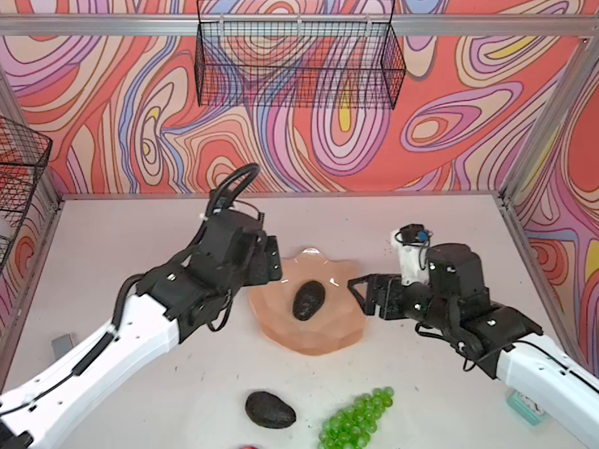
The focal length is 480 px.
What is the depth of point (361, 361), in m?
0.945
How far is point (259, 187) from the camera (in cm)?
126.7
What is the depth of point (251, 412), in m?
0.839
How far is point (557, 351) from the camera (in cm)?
54.0
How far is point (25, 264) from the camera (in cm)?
113.6
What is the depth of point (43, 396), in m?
0.435
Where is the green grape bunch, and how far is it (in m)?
(343, 436), 0.813 m
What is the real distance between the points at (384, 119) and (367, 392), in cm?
62.4
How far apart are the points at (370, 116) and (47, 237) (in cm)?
85.0
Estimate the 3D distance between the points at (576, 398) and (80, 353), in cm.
50.6
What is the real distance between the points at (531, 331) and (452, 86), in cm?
66.2
